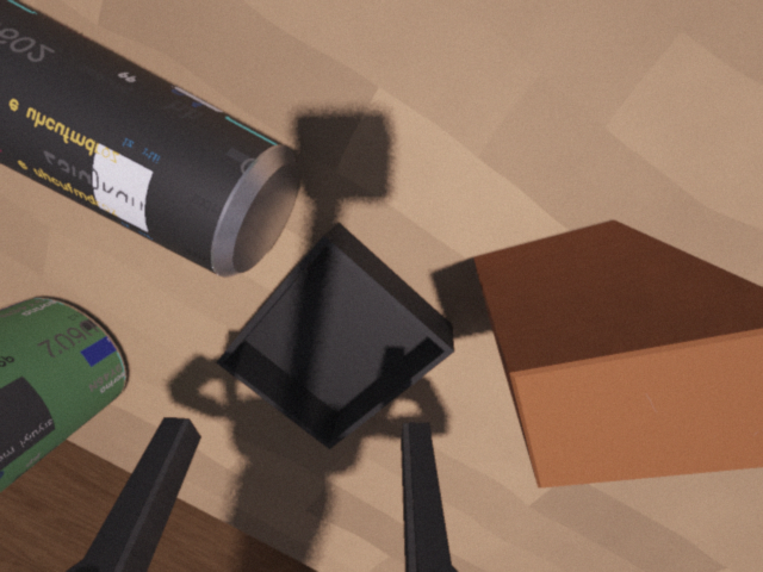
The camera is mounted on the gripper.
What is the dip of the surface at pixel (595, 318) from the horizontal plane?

~90°

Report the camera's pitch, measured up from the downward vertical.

~24°

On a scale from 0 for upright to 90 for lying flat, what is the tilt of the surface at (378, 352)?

~90°

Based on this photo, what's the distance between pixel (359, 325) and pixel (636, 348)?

~12 centimetres

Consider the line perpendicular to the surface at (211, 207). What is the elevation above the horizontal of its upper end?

~78°

